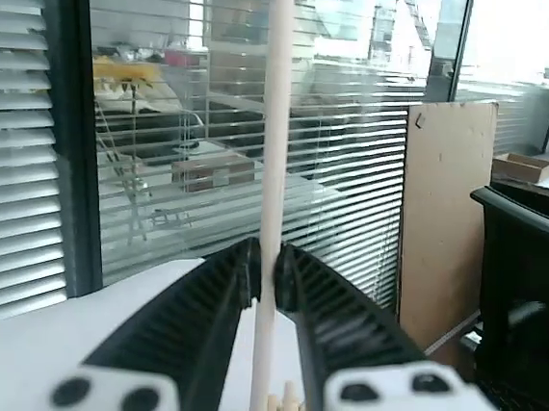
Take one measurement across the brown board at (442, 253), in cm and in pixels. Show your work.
Physical size ≈ 66.7 cm
Opposite edges: (436, 340), (453, 104)
Apparent size = √((453 - 436)² + (340 - 104)²) = 237 px
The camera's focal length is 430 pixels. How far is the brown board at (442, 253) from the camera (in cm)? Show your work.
Distance = focal length · physical size / apparent size = 430 · 66.7 / 237 = 121.0 cm
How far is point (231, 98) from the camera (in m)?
0.737
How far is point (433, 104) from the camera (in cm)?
107.4
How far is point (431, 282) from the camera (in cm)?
118.5
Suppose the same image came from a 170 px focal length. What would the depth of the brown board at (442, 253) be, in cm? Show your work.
Distance = focal length · physical size / apparent size = 170 · 66.7 / 237 = 47.8 cm
